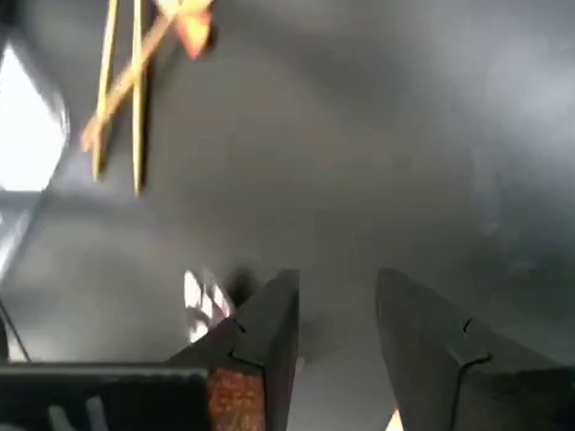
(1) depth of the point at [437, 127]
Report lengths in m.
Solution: 0.175 m from the camera.
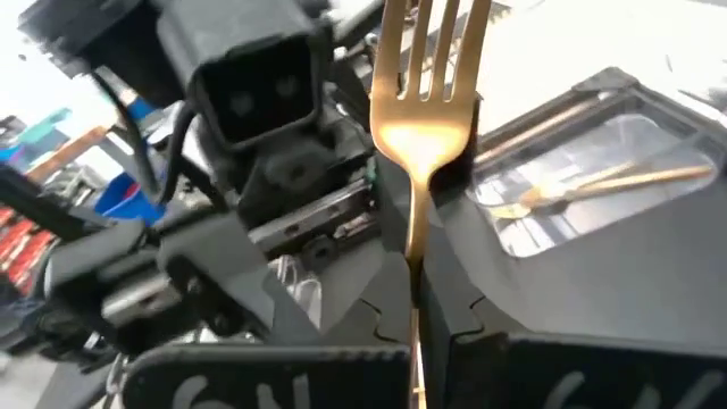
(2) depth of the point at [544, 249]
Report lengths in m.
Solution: 0.411 m from the camera.
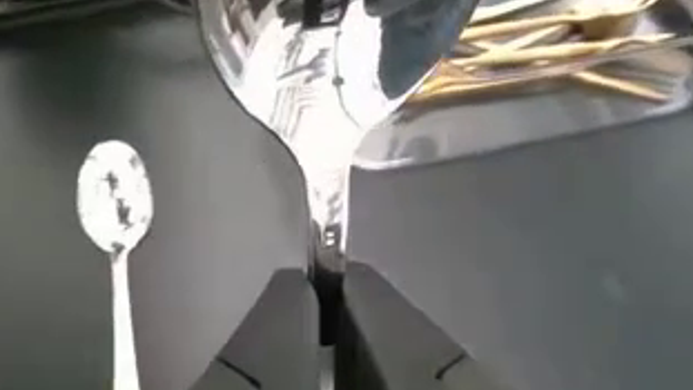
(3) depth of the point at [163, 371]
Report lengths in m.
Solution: 0.326 m from the camera.
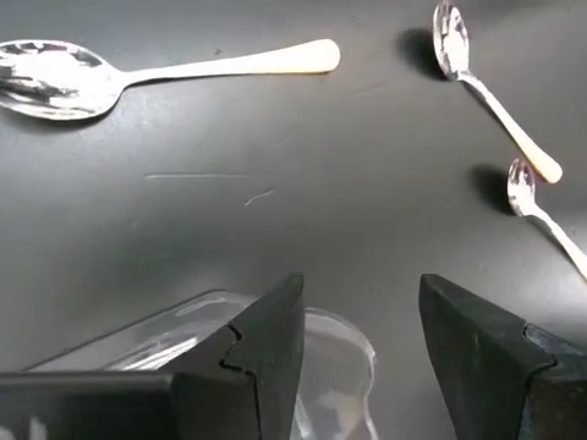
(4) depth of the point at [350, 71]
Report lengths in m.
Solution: 0.247 m from the camera.
